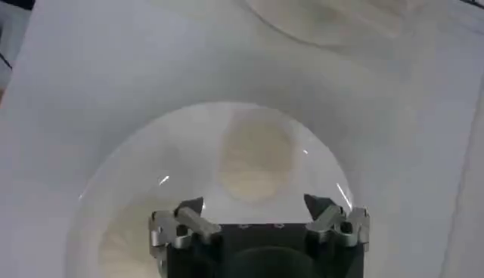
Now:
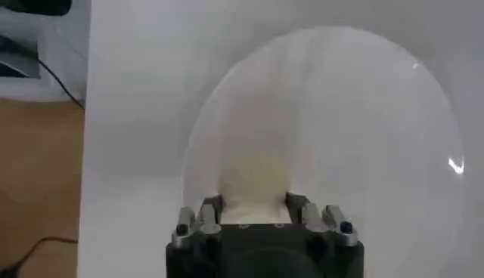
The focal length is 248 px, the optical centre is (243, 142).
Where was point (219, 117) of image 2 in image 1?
[128, 165]
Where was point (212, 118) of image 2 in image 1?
[120, 165]
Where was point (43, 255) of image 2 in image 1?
out of view
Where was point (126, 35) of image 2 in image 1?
[56, 68]
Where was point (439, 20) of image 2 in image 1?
[359, 113]
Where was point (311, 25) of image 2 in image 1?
[241, 95]
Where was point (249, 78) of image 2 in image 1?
[166, 134]
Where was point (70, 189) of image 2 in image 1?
hidden
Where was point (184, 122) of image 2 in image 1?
[95, 162]
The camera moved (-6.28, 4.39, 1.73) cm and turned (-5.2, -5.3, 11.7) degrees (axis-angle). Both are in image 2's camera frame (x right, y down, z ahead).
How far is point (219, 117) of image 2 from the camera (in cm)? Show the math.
Match in image 1: (128, 165)
Lens distortion: small
Without the rotation = (128, 165) rotated by (5.2, 5.3, -11.7) degrees = (160, 162)
Shift in x = 160 - 219 = -59 px
Pixels from centre = 160 - 243 = -83 px
Depth = (focal length * move right - pixels from centre * move ahead) / shift = (248 * (-6.28) - (-83) * 1.73) / (-59) = (-1557.44 - (-143.59)) / (-59) = -1413.85 / (-59) = 24.0 cm
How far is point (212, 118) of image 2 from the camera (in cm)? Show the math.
Match in image 1: (120, 165)
Lens distortion: small
Without the rotation = (120, 165) rotated by (5.2, 5.3, -11.7) degrees = (153, 163)
Shift in x = 153 - 212 = -59 px
Pixels from centre = 153 - 243 = -90 px
Depth = (focal length * move right - pixels from centre * move ahead) / shift = (248 * (-6.28) - (-90) * 1.73) / (-59) = (-1557.44 - (-155.7)) / (-59) = -1401.74 / (-59) = 23.8 cm
